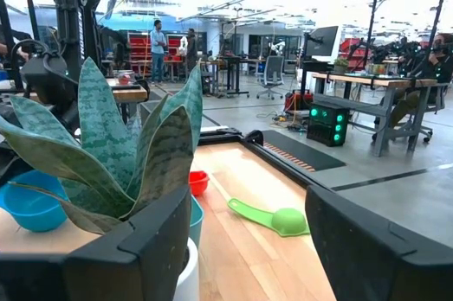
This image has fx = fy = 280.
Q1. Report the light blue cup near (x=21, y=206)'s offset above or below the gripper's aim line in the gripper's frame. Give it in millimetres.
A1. down 155 mm

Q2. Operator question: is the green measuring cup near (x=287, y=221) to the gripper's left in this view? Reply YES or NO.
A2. NO

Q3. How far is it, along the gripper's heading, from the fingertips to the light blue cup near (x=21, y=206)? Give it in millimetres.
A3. roughly 249 mm

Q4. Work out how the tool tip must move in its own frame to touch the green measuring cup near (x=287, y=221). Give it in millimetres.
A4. right 81 mm, down 183 mm, forward 254 mm

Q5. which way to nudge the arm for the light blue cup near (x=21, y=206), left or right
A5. left

